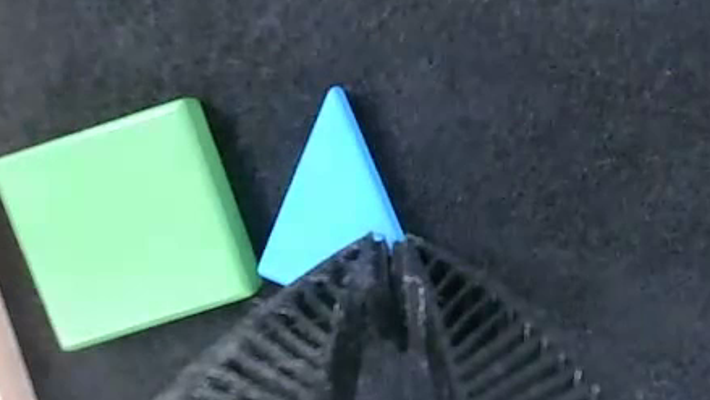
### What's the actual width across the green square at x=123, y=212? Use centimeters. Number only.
3.7

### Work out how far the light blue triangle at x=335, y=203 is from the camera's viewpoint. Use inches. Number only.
5.0

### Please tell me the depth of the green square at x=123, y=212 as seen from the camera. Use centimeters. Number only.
12.8

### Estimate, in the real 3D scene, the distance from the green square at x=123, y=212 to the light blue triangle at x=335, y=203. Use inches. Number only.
1.4

